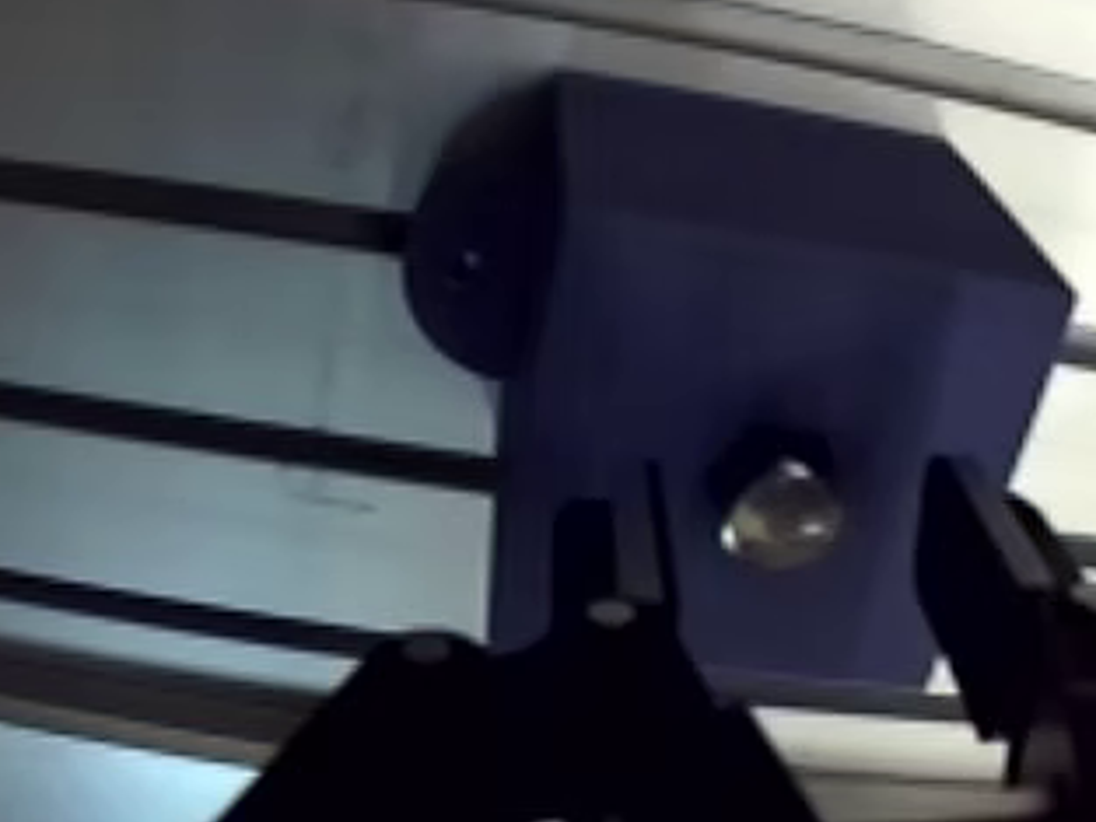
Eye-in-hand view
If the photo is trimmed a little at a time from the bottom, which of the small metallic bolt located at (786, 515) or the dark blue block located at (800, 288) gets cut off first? The small metallic bolt.
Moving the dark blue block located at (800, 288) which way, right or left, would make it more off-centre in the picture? Right.
